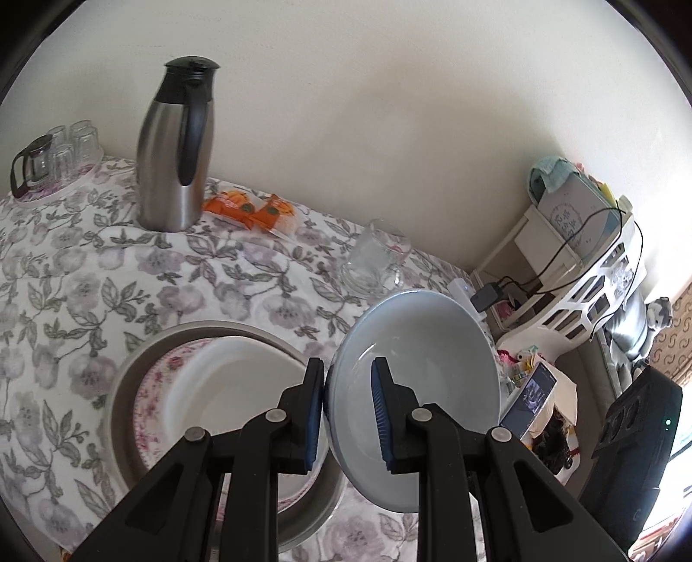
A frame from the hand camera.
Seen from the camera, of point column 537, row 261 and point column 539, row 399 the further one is point column 537, row 261.
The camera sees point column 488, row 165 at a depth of 20 inches.
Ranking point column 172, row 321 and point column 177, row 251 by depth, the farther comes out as point column 177, row 251.
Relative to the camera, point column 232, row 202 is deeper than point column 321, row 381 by 12 inches.
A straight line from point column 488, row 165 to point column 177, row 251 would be 27 inches long.
